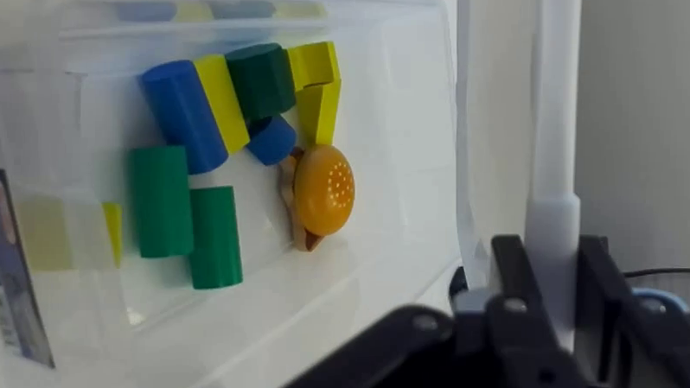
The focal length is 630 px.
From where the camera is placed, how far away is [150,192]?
380 millimetres

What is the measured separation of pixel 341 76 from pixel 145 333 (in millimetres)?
279

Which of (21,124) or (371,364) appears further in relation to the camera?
(21,124)

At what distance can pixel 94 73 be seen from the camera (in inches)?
14.25

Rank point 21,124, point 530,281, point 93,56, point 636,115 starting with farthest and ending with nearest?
point 636,115 > point 93,56 > point 21,124 > point 530,281

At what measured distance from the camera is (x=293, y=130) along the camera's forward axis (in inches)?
19.49

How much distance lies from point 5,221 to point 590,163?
2400 millimetres

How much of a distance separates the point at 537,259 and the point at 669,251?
8.176ft

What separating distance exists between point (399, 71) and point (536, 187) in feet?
1.626

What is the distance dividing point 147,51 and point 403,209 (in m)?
0.330

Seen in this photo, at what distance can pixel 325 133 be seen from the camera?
0.535 meters

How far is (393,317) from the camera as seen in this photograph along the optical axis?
12.2 cm

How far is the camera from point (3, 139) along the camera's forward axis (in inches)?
10.46

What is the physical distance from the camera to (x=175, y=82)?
38.0cm

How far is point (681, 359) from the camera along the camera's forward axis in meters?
0.095

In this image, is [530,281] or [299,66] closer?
[530,281]

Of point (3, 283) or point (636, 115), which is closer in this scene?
point (3, 283)

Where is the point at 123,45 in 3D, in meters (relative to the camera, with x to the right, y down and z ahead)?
(-0.122, -0.083, 0.375)

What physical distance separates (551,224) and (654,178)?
2.416 meters

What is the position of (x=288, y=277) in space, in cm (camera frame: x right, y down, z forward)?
(-4.2, 6.4, 48.8)

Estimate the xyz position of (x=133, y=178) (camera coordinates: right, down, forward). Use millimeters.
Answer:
(-119, -9, 382)

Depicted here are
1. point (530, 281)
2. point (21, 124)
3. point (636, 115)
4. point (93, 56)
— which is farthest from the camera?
point (636, 115)

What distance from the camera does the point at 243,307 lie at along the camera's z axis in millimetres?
441
